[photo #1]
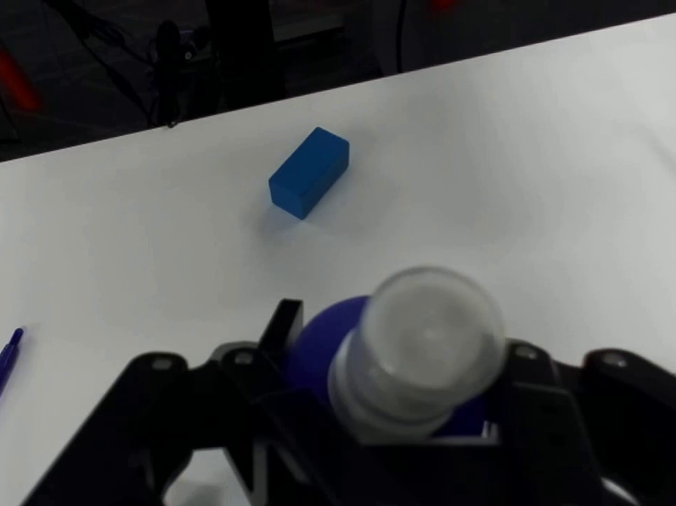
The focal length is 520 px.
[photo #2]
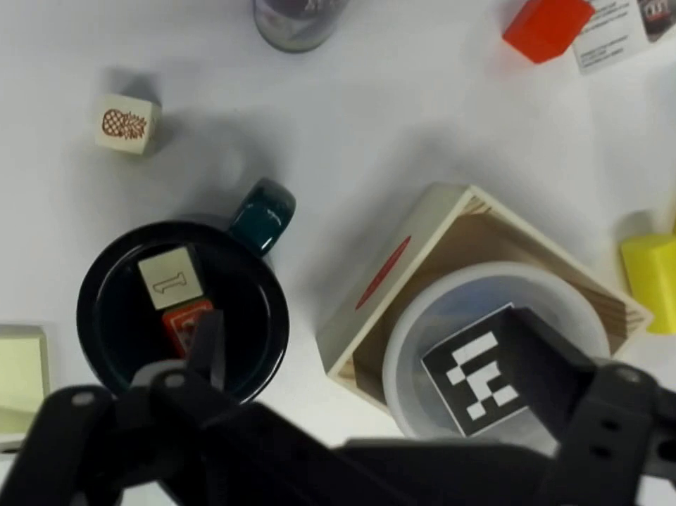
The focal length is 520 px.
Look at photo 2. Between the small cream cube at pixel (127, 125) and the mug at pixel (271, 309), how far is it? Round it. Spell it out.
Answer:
Thirteen centimetres.
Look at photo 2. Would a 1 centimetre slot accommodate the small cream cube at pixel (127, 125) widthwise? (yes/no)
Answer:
No.
